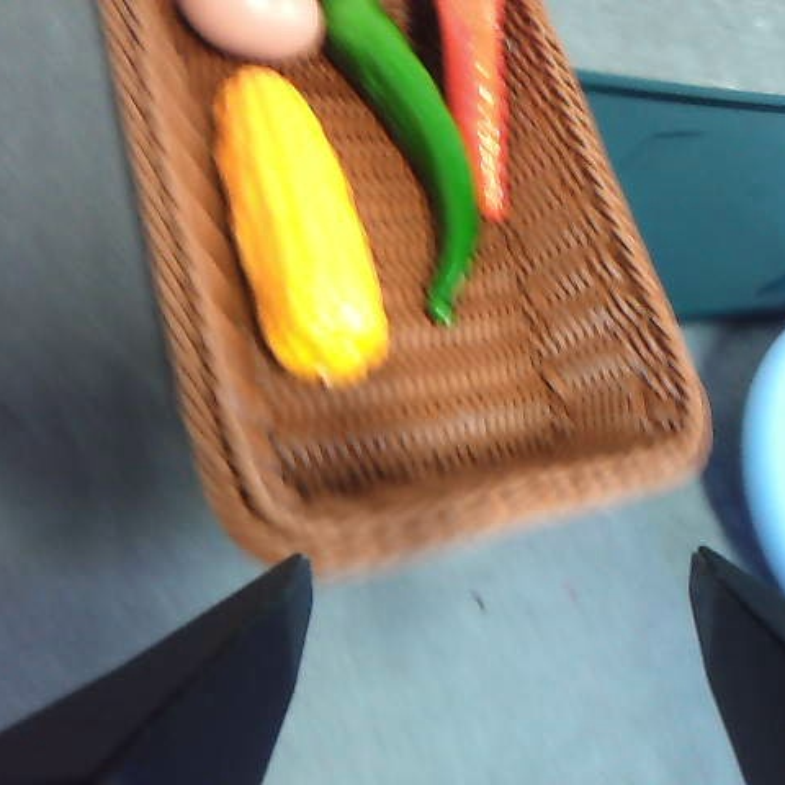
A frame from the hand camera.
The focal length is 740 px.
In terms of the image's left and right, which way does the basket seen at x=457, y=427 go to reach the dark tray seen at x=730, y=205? right
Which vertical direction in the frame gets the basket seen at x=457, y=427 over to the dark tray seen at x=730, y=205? up
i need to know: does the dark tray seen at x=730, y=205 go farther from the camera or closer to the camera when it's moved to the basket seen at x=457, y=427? closer
